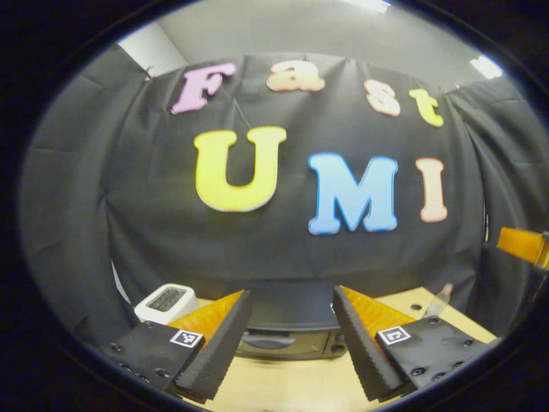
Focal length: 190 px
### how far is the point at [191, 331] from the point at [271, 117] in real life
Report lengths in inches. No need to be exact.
They're about 25 inches apart.

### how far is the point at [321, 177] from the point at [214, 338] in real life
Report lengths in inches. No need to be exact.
They're about 21 inches apart.

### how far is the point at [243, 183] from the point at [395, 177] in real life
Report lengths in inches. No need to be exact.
They're about 20 inches apart.

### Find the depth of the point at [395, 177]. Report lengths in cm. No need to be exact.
Around 52 centimetres.

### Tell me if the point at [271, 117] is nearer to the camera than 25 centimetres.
nope

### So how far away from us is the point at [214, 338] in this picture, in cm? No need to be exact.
Roughly 7 centimetres.

